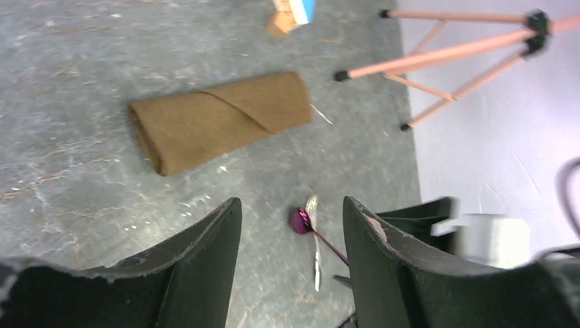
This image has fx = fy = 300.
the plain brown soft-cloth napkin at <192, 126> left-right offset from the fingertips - Left by 4in.
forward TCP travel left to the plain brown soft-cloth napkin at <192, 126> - 7in.
